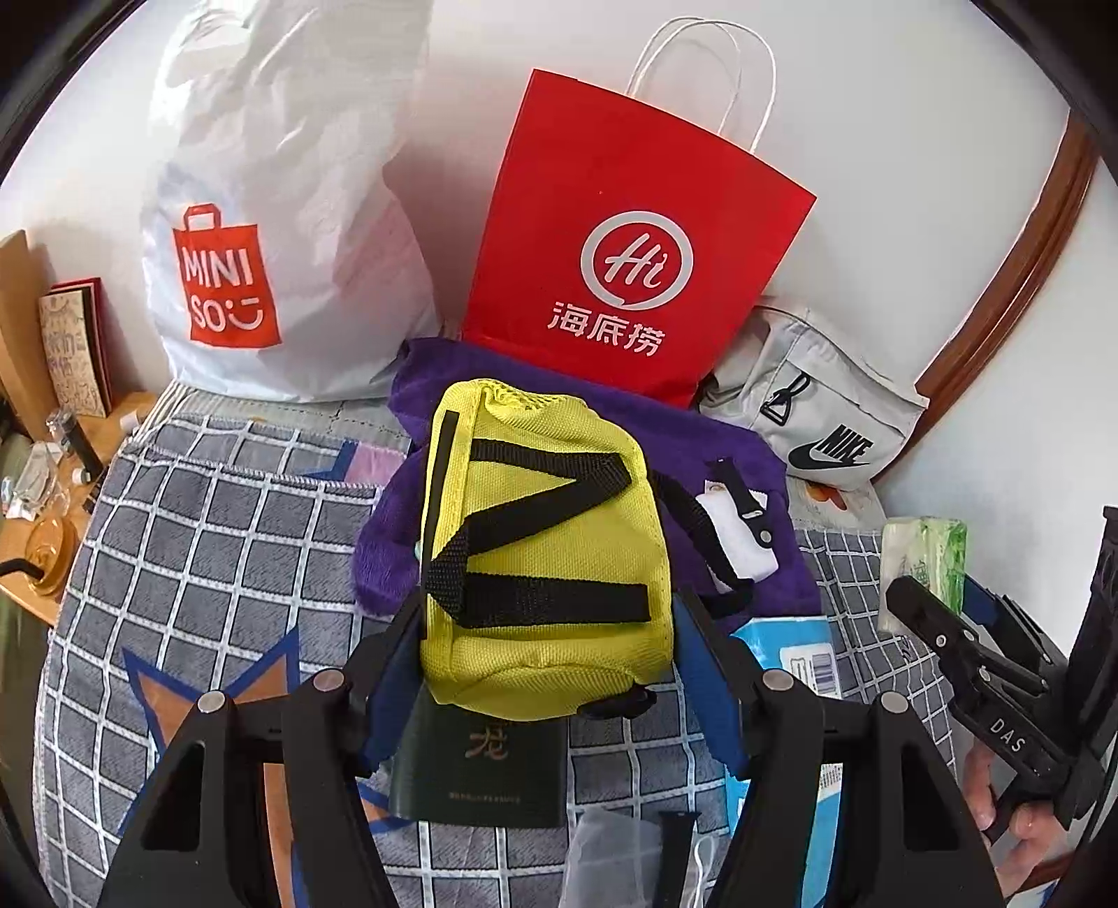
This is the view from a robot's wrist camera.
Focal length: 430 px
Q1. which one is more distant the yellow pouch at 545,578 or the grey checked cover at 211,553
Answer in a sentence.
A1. My answer is the grey checked cover.

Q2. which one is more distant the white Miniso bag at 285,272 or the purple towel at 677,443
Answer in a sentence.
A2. My answer is the purple towel.

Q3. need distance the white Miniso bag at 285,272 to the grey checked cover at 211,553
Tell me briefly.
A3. ~180 mm

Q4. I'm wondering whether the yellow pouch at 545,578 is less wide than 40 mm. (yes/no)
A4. no

